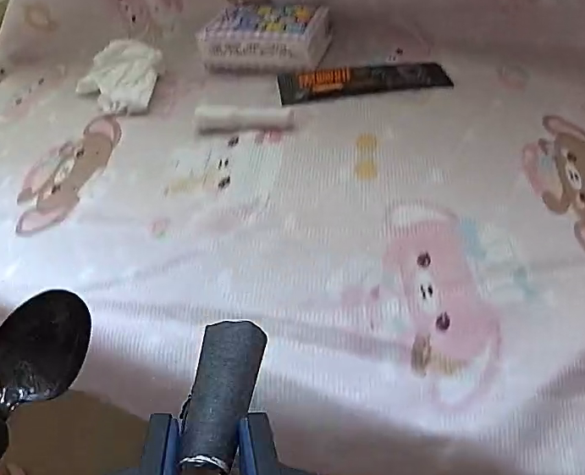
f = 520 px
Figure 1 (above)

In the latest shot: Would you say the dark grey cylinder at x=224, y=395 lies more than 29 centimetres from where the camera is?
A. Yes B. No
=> B
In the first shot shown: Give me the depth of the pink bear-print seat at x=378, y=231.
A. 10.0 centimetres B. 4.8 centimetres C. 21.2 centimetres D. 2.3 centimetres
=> C
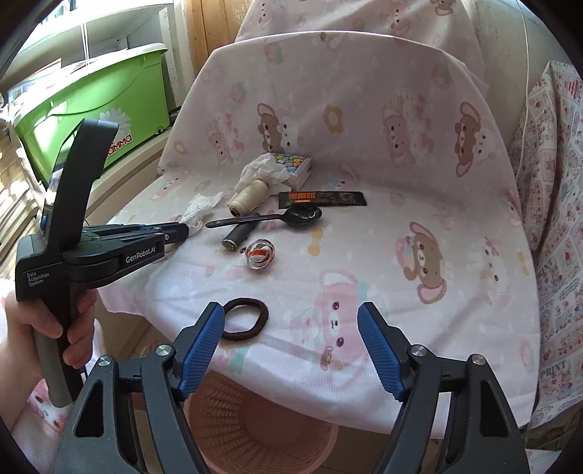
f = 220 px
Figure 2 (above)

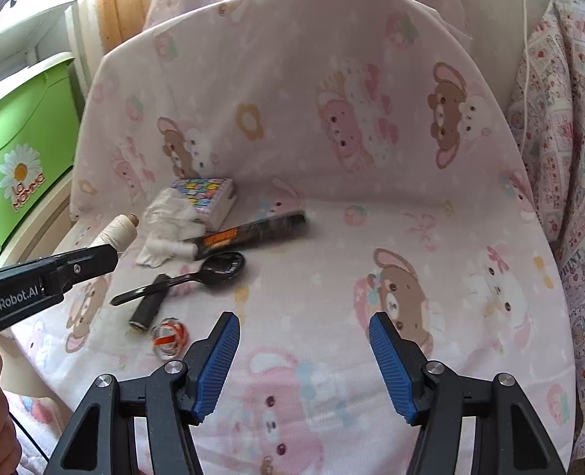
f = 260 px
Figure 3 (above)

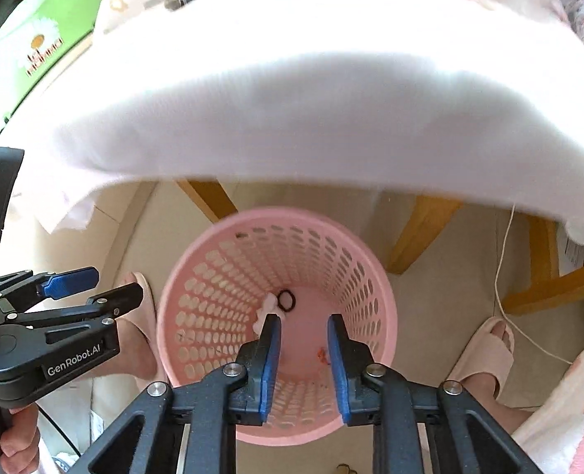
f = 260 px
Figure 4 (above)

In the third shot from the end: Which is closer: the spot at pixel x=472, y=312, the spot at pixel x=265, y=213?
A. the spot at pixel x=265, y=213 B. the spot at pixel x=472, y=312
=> B
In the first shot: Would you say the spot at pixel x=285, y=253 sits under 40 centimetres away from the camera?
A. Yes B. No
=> A
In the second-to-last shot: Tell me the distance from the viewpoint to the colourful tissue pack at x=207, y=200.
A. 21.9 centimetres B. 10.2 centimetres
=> A
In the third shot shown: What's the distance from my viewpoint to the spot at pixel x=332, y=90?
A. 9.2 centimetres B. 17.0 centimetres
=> B
